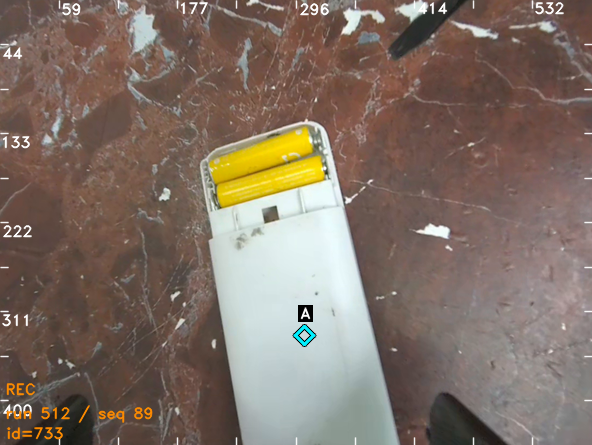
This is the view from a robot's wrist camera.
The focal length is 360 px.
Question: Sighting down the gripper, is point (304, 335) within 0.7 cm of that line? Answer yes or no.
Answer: no

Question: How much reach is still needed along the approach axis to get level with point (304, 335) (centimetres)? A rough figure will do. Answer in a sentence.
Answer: In the pointing direction, the distance still to close between the jaws and point (304, 335) is 3 cm.

